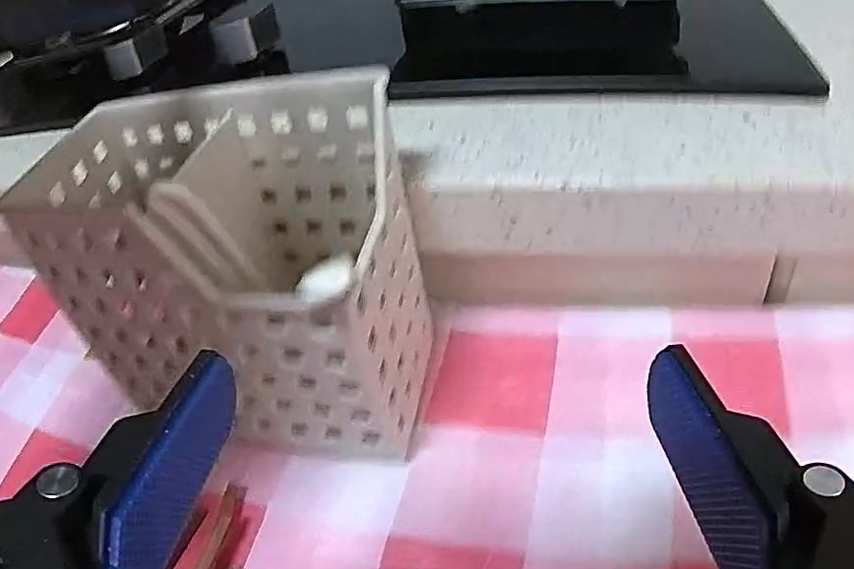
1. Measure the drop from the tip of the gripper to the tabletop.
0.129 m
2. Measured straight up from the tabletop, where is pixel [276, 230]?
0.076 m
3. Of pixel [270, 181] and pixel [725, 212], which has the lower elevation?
pixel [725, 212]
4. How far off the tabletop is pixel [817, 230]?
0.072 m
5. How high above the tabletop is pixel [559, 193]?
0.091 m
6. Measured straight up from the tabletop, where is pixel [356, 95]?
0.139 m
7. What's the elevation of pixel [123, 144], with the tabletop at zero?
0.128 m
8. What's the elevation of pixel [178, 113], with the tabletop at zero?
0.139 m
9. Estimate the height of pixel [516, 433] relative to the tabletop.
0.000 m
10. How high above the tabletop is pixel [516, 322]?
0.000 m
